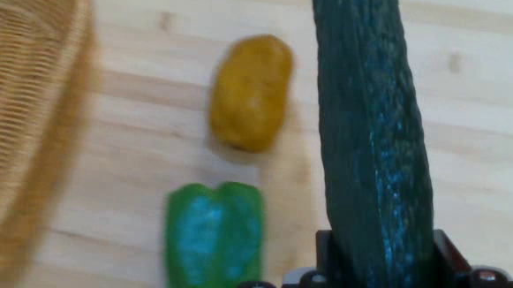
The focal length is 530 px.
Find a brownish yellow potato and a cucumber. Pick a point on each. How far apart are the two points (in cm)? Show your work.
Brownish yellow potato: at (250, 91), depth ≈ 37.3 cm
Cucumber: at (375, 142), depth ≈ 15.7 cm
Gap in the image plane ≈ 6.8 cm
Depth gap = 37.3 - 15.7 = 21.6 cm
Total distance = √(gap in the image plane² + depth gap²) = √(6.8² + 21.6²) = 22.6 cm
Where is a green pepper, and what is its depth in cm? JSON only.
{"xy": [214, 242], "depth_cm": 32.0}
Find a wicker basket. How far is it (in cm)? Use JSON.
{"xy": [36, 89], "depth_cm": 43.7}
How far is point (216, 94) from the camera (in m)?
0.379
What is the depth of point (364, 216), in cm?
15.4
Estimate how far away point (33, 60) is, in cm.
45.0
